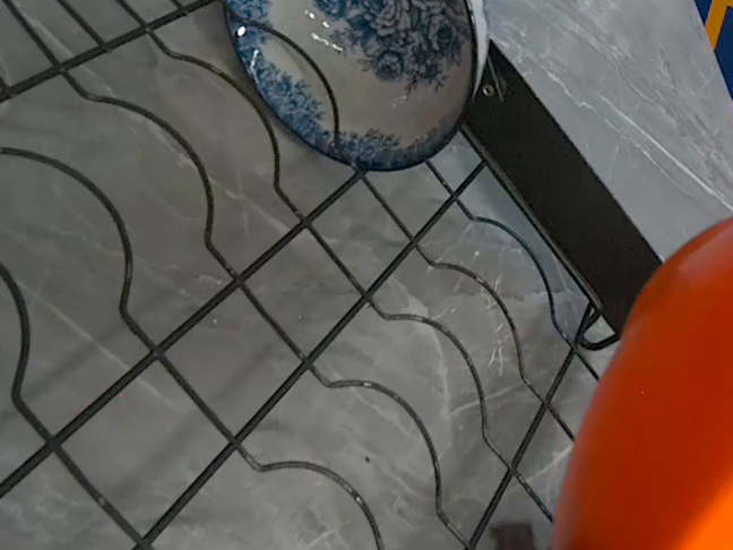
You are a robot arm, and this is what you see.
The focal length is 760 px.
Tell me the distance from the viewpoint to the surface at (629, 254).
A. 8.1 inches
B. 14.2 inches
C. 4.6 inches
B

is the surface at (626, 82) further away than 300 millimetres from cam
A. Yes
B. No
A

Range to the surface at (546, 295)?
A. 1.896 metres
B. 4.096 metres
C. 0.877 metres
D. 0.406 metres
D

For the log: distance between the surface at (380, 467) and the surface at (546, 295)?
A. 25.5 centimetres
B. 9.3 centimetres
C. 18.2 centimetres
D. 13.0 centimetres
D

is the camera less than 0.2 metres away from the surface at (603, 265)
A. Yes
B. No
B

